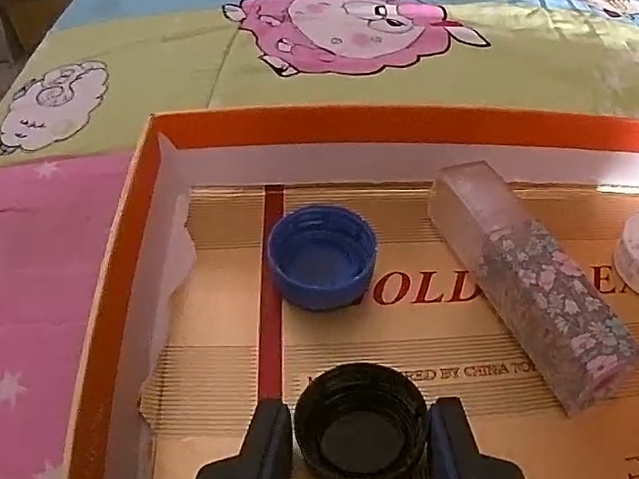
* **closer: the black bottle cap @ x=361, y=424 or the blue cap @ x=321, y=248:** black bottle cap
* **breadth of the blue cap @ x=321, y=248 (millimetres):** 30
